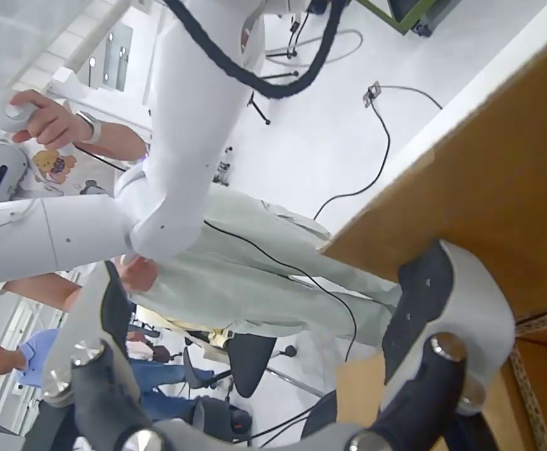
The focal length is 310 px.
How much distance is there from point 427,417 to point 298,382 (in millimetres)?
1568

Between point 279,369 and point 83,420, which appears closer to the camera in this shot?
point 83,420

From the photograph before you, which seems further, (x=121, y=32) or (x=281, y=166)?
(x=121, y=32)

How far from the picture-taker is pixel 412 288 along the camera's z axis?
100 millimetres

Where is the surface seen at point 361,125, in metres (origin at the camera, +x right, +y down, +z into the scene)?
(0.487, -0.563, 1.744)

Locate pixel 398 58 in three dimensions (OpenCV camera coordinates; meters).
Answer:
(0.651, -0.881, 1.619)

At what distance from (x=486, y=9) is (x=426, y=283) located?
5.278ft

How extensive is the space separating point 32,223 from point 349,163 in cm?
160.9

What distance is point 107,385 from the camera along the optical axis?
0.223 ft

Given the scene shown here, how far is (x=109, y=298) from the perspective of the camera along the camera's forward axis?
0.317ft

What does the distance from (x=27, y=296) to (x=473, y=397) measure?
31.82 inches

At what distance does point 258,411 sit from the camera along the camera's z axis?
1.73 meters

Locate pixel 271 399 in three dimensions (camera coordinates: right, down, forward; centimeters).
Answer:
(-1.9, 100.1, 165.7)

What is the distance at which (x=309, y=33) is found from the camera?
2939 millimetres

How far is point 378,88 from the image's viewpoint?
1.69 m

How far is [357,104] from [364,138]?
0.28 metres

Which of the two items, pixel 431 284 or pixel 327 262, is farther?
pixel 327 262

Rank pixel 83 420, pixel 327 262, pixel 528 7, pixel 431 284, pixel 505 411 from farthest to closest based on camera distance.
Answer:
pixel 528 7
pixel 327 262
pixel 505 411
pixel 431 284
pixel 83 420

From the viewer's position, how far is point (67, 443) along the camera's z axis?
67mm

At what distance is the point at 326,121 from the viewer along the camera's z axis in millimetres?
2132

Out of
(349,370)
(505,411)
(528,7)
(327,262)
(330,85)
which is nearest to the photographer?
(505,411)

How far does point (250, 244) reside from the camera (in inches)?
26.11

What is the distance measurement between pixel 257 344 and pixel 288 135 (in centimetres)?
203.0
